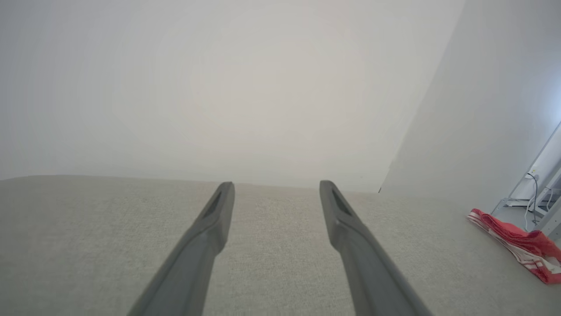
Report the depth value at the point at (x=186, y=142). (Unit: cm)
approximately 55 centimeters

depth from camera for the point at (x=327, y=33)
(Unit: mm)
approximately 517 millimeters

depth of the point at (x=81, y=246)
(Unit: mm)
approximately 232 millimeters

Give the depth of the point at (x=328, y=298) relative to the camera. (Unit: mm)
approximately 232 millimeters

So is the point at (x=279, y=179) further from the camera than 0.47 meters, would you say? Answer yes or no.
yes

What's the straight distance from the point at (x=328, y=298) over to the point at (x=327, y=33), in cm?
approximately 53 centimeters

